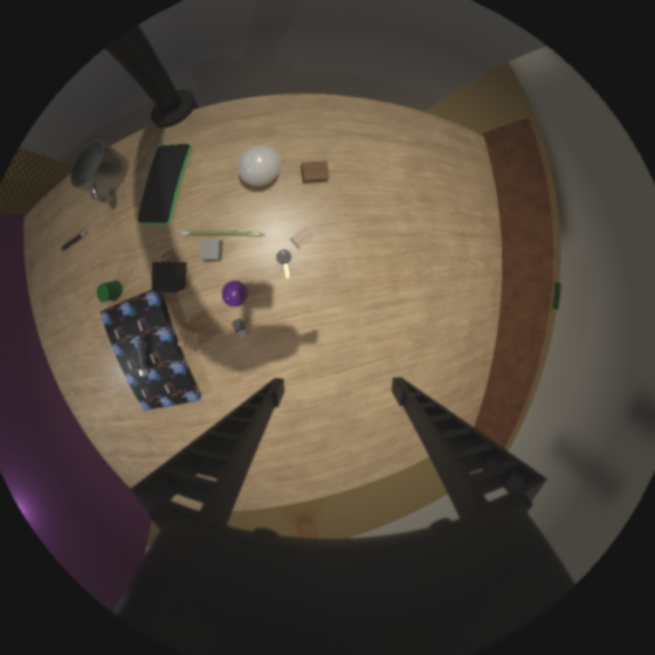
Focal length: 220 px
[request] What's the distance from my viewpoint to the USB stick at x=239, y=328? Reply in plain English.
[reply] In this image, the depth of the USB stick at x=239, y=328 is roughly 0.356m.
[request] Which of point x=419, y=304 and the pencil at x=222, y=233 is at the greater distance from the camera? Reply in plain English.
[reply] Between point x=419, y=304 and the pencil at x=222, y=233, the greater distance from the camera belongs to point x=419, y=304.
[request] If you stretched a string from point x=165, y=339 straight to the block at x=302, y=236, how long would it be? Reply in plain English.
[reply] A string stretched from point x=165, y=339 to the block at x=302, y=236 would measure 0.292m.
